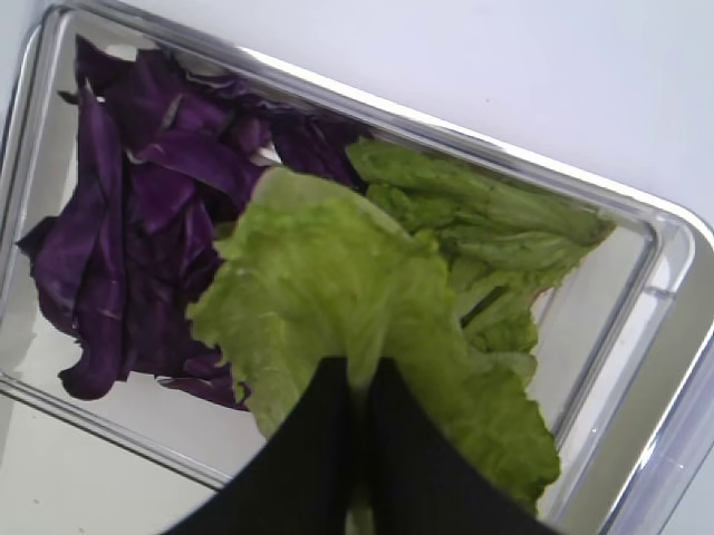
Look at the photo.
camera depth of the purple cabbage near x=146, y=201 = 18cm
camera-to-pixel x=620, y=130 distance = 19cm
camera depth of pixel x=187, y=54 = 18cm
